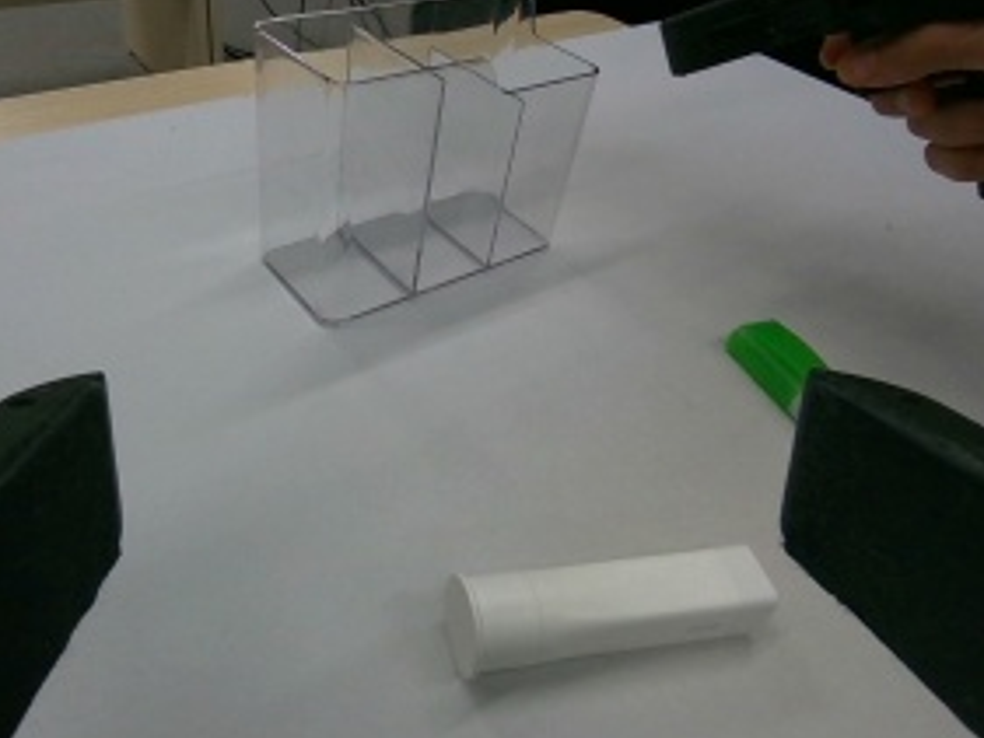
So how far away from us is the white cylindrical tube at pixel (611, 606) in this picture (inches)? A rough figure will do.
8 inches
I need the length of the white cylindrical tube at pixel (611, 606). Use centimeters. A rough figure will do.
9 centimeters
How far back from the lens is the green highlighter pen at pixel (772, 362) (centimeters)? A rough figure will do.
29 centimeters
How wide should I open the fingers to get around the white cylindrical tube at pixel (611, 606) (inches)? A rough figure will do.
1 inch
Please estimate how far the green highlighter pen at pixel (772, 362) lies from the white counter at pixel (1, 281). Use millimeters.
310 millimeters
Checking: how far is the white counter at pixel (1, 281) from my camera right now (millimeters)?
311 millimeters
